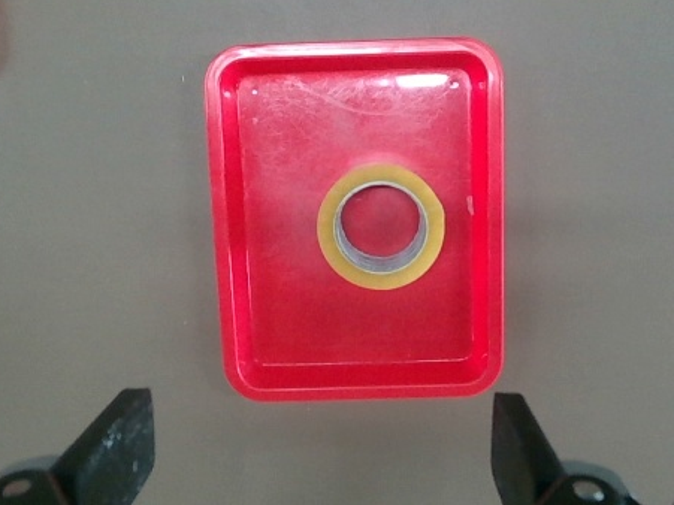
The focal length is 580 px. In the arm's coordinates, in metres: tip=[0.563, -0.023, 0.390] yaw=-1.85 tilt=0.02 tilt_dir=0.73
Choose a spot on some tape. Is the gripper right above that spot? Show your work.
Tape: at (365, 269)
Spot straight below the gripper: (360, 216)
Error right in the picture ≈ 0.004 m
Error up in the picture ≈ -0.043 m
Picture right, in the arm's axes = (cos(yaw), sin(yaw)) = (cos(-1.85), sin(-1.85)) = (-0.276, -0.961)
Picture up, in the arm's axes = (-sin(yaw), cos(yaw)) = (0.961, -0.276)
Move = error right * picture right + error up * picture up = 0.004 * (-0.276, -0.961) + (-0.043) * (0.961, -0.276) = (-0.042, 0.008) m
Target = tip + move = (0.563, -0.023) + (-0.042, 0.008) = (0.521, -0.015) m
Distance to move = sqrt((-0.042)^2 + 0.008^2) = 0.043 m
Lined up (within 0.02 m)? 0.043 >= 0.02, so no
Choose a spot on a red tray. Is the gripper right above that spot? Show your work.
Red tray: at (305, 118)
Spot straight below the gripper: (360, 216)
Error right in the picture ≈ -0.051 m
Error up in the picture ≈ 0.094 m
Picture right, in the arm's axes = (cos(yaw), sin(yaw)) = (cos(-1.85), sin(-1.85)) = (-0.276, -0.961)
Picture up, in the arm's axes = (-sin(yaw), cos(yaw)) = (0.961, -0.276)
Move = error right * picture right + error up * picture up = -0.051 * (-0.276, -0.961) + 0.094 * (0.961, -0.276) = (0.104, 0.023) m
Target = tip + move = (0.563, -0.023) + (0.104, 0.023) = (0.667, 0.000) m
Distance to move = sqrt(0.104^2 + 0.023^2) = 0.107 m
Lined up (within 0.02 m)? 0.107 >= 0.02, so no
